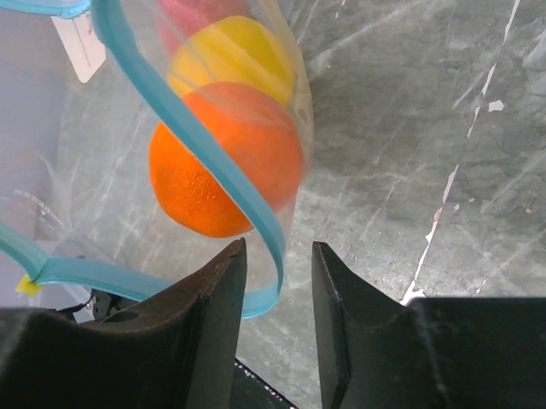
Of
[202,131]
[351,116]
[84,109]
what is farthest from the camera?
[84,109]

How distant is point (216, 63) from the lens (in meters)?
0.206

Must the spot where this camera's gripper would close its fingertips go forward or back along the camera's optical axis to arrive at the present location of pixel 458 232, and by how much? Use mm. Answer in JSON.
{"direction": "forward", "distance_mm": 64}

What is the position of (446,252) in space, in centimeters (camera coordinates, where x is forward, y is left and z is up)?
(21.8, -10.5, -2.9)

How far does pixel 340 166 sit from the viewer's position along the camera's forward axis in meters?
0.259

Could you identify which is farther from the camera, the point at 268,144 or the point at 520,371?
the point at 268,144

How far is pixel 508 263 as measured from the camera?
198 millimetres

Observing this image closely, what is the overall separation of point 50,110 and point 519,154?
0.557m

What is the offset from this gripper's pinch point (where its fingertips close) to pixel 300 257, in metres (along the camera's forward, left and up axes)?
(0.136, -0.019, -0.023)

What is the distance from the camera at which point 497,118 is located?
0.198 metres

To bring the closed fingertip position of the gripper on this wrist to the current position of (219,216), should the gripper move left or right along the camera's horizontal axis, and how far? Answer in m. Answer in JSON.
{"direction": "left", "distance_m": 0.026}

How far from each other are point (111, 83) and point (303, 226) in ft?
0.994

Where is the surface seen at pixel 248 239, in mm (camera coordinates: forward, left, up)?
(314, 20, -30)

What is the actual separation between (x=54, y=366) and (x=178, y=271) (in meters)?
0.352

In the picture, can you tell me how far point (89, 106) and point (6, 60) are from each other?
11.2 centimetres

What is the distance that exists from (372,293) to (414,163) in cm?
16.1

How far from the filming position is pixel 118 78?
0.427m

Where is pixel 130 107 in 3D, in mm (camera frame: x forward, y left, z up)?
(414, 156, 106)

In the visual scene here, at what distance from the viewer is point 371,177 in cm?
24.6

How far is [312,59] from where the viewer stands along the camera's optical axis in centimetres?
27.0

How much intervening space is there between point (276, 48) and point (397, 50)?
0.254 feet

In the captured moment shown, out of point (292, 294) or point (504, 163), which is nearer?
point (504, 163)

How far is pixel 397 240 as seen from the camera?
237mm

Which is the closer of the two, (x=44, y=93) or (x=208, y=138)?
(x=208, y=138)

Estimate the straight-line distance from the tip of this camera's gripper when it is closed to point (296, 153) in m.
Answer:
0.047

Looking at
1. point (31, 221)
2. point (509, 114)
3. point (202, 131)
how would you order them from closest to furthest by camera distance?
point (202, 131)
point (509, 114)
point (31, 221)

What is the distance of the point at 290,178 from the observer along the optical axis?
0.168 metres
